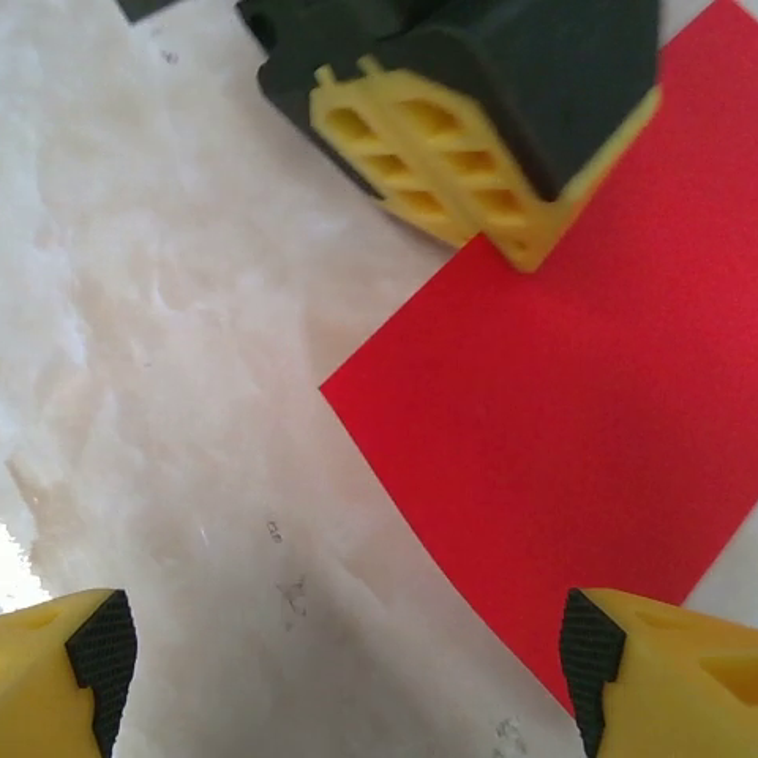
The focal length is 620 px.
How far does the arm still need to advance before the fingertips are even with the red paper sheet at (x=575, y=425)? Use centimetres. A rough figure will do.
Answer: 7 centimetres.
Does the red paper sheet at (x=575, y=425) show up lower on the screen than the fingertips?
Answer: No.
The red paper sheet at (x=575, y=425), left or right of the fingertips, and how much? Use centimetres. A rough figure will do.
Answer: Right: 6 centimetres.
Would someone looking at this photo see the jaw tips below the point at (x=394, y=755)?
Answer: No.
